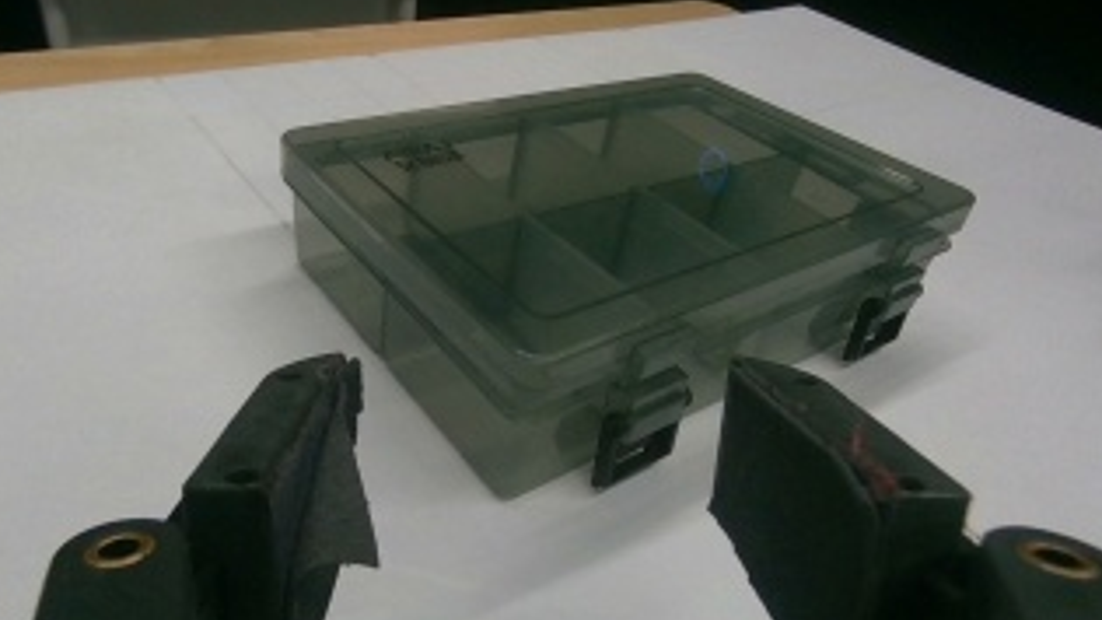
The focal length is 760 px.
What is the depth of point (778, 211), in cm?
26.7
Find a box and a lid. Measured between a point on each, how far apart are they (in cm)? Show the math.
Box: pixel (463, 239), depth ~ 21.8 cm
Lid: pixel (557, 215), depth ~ 24.2 cm
Offset across the image ~ 3.2 cm
Depth offset = 24.2 - 21.8 = 2.4 cm
Total distance = sqrt(offset across the image**2 + depth offset**2) = sqrt(3.2**2 + 2.4**2) = 4.0 cm
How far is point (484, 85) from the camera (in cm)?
42.2
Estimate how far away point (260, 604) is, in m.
0.074
